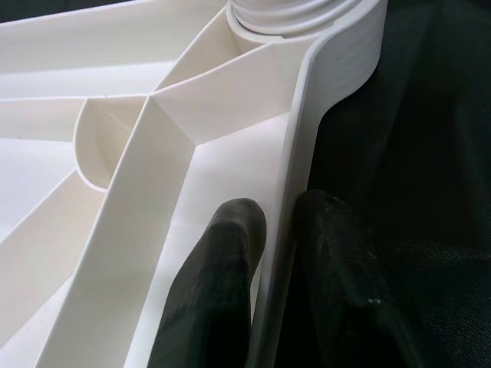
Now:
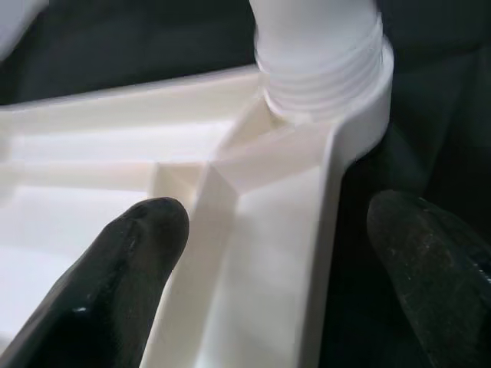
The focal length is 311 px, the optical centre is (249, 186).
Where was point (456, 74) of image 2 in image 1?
[419, 33]
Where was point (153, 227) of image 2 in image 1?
on the gripper
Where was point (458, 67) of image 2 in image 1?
[422, 26]
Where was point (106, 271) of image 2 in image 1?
on the gripper
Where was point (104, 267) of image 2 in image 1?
on the gripper
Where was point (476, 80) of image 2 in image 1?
[441, 39]
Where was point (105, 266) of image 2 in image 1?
on the gripper
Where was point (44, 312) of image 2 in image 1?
on the gripper
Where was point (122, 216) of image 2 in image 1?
on the gripper
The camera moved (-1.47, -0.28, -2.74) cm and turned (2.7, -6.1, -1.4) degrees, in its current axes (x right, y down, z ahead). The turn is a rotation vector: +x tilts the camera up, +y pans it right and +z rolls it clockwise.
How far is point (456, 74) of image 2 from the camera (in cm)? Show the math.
Match in image 1: (419, 33)
Lens distortion: small
With the camera's turn undone = (419, 33) rotated by (-2.7, 6.1, 1.4) degrees = (464, 46)
Disparity in y = 46 - 74 = -28 px
Pixels from centre = 46 - 186 = -140 px
Depth = (focal length * move down - pixels from centre * move ahead) / disparity = (311 * (-0.28) - (-140) * (-2.74)) / (-28) = (-87.08 - 383.6) / (-28) = -470.68 / (-28) = 16.8 cm
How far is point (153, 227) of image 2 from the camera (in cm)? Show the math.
Match in image 1: it moves with the camera, so can't triangulate
Depth: about 8.0 cm
